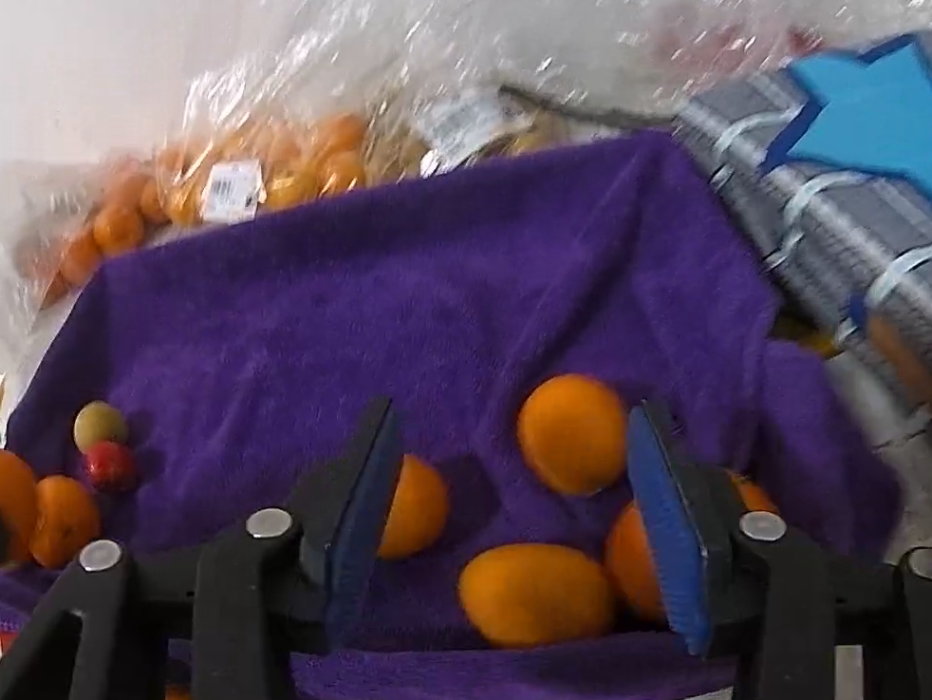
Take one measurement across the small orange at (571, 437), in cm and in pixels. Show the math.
Physical span: about 3.5 cm
Opposite edges: (571, 374), (571, 494)
Span in the image = 494 - 374 = 120 px
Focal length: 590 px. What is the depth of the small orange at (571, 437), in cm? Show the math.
Distance = focal length * physical span / span in the image = 590 * 3.5 / 120 = 17.2 cm
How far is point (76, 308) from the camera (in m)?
0.263
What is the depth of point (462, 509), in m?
0.172
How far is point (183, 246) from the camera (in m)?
0.280
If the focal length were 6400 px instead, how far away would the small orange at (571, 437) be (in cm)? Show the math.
Distance = focal length * physical span / span in the image = 6400 * 3.5 / 120 = 186.7 cm
